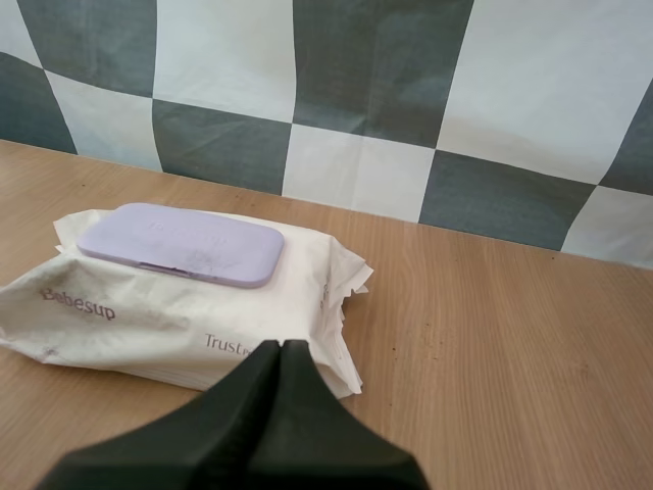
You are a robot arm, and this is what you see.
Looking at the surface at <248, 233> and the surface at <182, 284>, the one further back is the surface at <248, 233>.
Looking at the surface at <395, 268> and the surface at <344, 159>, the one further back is the surface at <344, 159>.
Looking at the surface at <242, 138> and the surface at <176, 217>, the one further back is the surface at <242, 138>.
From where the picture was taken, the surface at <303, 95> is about 41.3 cm away.
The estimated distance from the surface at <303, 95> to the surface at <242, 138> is 8.4 cm.
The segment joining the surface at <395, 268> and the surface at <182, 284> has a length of 20.7 cm.
